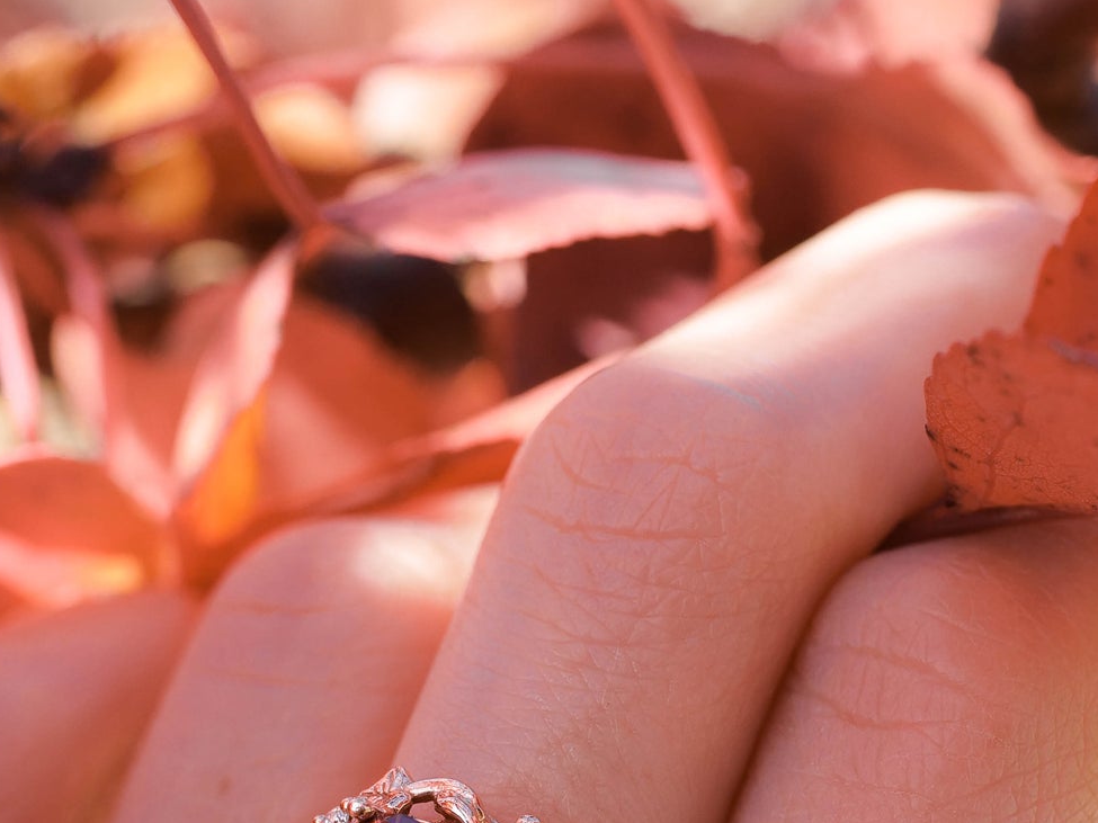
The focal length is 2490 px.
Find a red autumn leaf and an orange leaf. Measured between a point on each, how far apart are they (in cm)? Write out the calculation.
Red autumn leaf: pixel (769, 141), depth ≈ 16.4 cm
Orange leaf: pixel (527, 203), depth ≈ 14.0 cm
Gap across the image ≈ 1.8 cm
Depth gap = 16.4 − 14.0 = 2.4 cm
Distance = √(gap across the image² + depth gap²) = √(1.8² + 2.4²) = 3.0 cm
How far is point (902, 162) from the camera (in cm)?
16.0
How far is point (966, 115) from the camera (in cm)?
15.6
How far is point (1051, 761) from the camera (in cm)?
11.4
